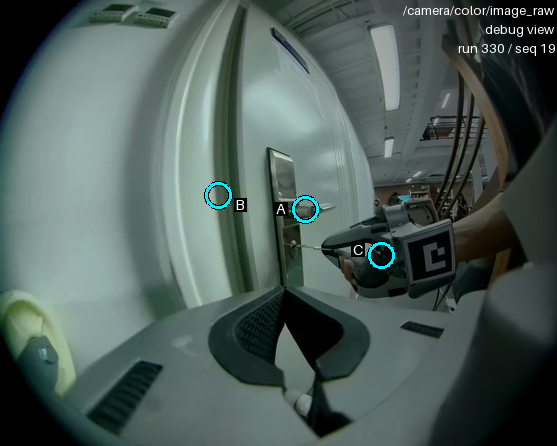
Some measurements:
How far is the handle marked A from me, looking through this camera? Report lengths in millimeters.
233 mm, roughly.

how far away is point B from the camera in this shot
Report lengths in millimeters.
It's about 171 mm away.

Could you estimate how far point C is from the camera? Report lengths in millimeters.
Roughly 154 mm from the viewpoint.

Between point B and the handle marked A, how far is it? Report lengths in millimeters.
Just about 146 mm.

